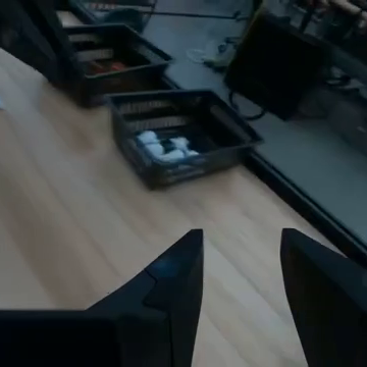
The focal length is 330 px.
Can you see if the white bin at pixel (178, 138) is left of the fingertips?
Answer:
Yes.
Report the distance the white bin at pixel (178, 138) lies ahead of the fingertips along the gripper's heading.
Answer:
31.7 cm.
